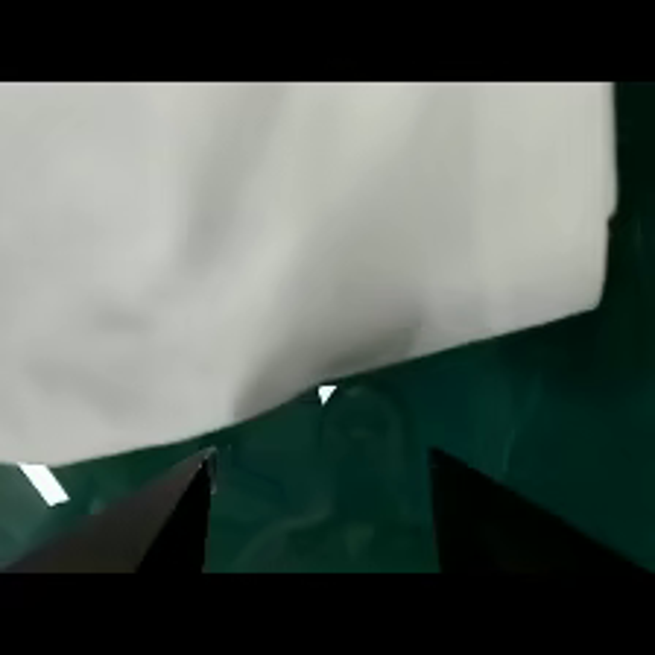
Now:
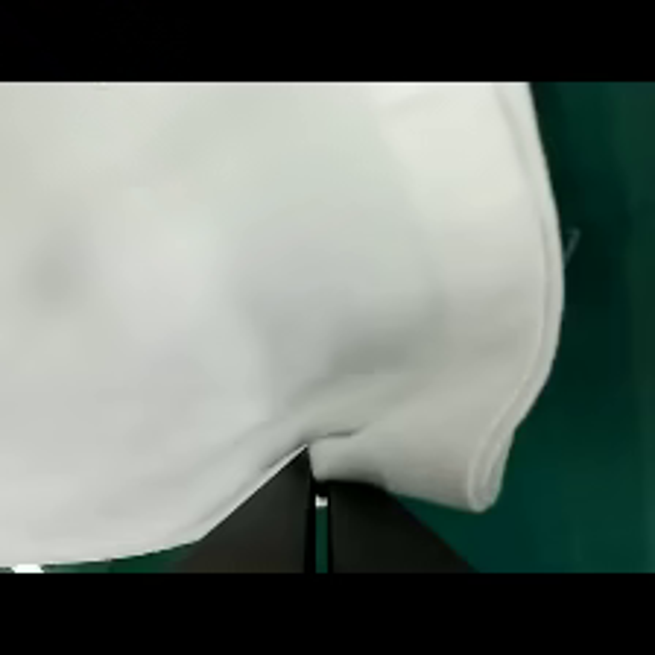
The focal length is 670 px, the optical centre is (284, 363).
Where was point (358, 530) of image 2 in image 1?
on the gripper
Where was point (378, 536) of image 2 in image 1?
on the gripper
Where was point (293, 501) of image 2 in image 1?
on the gripper
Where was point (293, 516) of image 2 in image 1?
on the gripper
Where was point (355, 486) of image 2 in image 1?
on the gripper
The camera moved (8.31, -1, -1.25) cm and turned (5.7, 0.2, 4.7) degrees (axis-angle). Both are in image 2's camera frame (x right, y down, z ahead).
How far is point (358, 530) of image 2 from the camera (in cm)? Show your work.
Match in image 1: it moves with the camera, so can't triangulate
Depth by eye: about 11.9 cm
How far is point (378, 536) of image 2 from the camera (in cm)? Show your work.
Match in image 1: it moves with the camera, so can't triangulate
Depth by eye: about 11.5 cm
